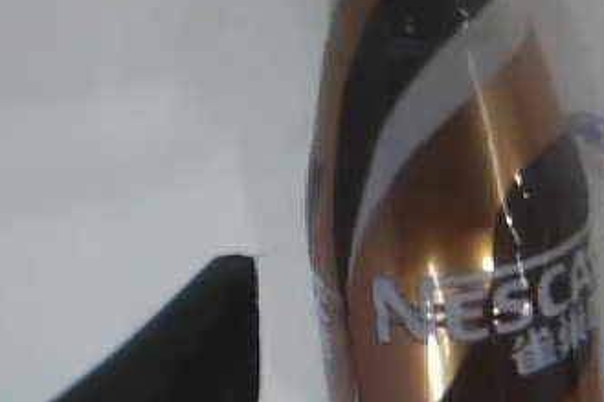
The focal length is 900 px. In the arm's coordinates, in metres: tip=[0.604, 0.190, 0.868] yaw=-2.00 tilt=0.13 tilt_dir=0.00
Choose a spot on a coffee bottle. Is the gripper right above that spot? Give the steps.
Coffee bottle: at (452, 223)
Spot straight below the gripper: (451, 216)
Offset right in the image ≈ 0.000 m
Offset up in the image ≈ -0.001 m
Image right, in the arm's axes = (cos(yaw), sin(yaw)) = (cos(-2.00), sin(-2.00)) = (-0.416, -0.909)
Image up, in the arm's axes = (-sin(yaw), cos(yaw)) = (0.909, -0.416)
Move = offset right × image right + offset up × image up = 0.000 × (-0.416, -0.909) + (-0.001) × (0.909, -0.416) = (-0.001, 0.000) m
Goal = tip + move = (0.604, 0.190) + (-0.001, 0.000) = (0.603, 0.190) m
Distance to move = √((-0.001)² + 0.000²) = 0.001 m
Lined up (within 0.02 m)? 0.001 < 0.02, so yes
